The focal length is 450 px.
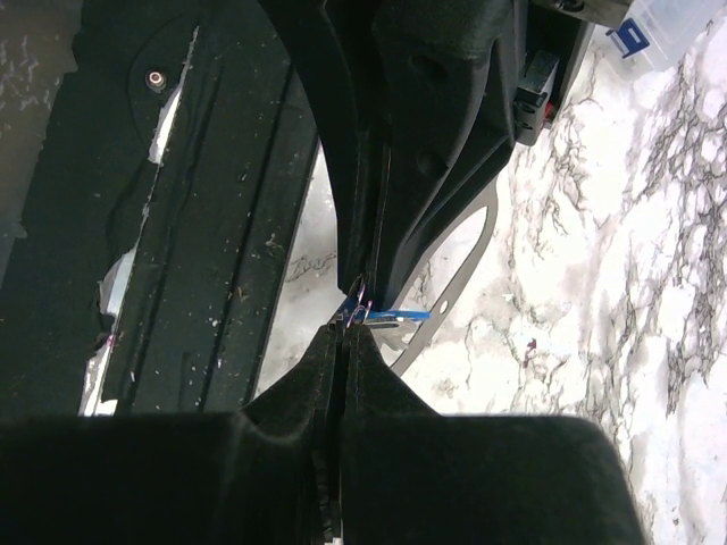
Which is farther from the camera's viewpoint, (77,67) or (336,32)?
(77,67)

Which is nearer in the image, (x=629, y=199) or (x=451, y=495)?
(x=451, y=495)

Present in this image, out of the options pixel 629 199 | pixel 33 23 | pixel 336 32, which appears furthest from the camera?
pixel 629 199

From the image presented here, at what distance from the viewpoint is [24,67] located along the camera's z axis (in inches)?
9.96

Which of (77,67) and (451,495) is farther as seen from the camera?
(77,67)

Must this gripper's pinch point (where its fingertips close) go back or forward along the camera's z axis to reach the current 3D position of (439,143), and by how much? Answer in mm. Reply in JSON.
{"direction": "back", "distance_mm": 44}

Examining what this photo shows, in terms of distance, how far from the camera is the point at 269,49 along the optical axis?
0.977 ft

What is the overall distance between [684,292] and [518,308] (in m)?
0.19

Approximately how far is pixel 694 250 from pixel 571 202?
15.1 centimetres

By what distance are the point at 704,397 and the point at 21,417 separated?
558 mm

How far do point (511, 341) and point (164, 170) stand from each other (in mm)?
283

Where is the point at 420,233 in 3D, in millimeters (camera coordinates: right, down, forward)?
(20, -16, 165)

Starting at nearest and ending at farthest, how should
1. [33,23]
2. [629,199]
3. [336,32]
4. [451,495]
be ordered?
[451,495], [336,32], [33,23], [629,199]

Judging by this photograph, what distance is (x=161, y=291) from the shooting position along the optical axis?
281 millimetres

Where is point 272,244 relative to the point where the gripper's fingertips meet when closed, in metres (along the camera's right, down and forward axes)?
(-0.059, -0.041, 0.157)

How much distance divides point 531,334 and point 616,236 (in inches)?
4.77

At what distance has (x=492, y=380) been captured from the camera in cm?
35.4

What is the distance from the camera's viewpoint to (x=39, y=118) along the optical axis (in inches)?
10.06

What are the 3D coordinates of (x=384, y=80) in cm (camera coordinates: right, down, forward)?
(0.4, -4.9, 11.0)

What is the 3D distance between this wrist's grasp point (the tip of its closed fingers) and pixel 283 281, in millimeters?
164

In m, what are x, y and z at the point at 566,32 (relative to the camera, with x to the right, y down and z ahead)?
(0.050, -0.061, 0.111)

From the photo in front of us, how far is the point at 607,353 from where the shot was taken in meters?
0.39

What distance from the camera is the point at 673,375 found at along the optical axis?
41.4 centimetres

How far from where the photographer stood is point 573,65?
0.12 meters

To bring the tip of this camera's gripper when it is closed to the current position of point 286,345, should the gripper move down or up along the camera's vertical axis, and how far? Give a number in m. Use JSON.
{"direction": "down", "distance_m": 0.028}

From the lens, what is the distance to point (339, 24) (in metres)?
0.09
